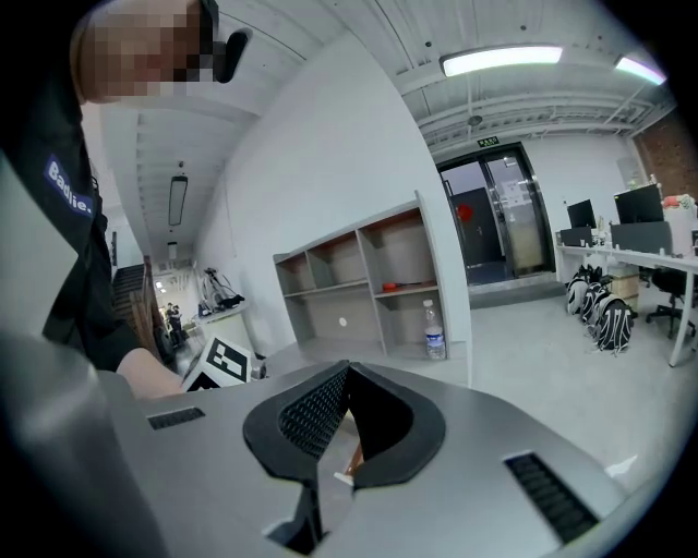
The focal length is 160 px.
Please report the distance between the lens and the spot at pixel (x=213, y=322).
38 in
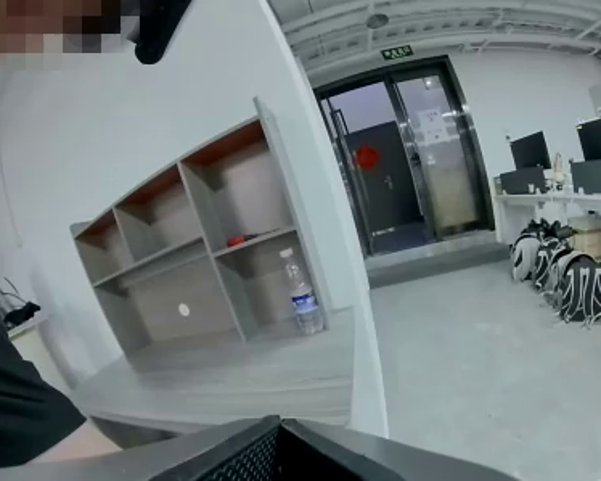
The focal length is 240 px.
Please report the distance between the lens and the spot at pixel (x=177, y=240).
30 in
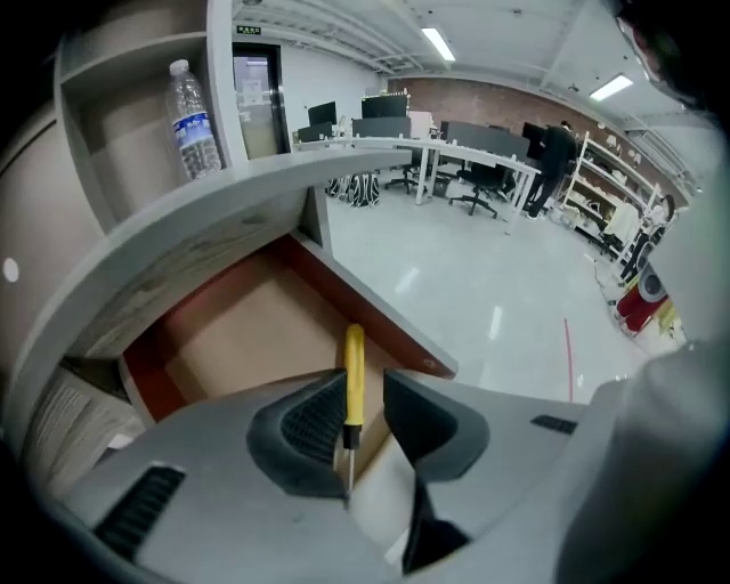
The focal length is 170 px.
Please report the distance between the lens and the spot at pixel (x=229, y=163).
9 in
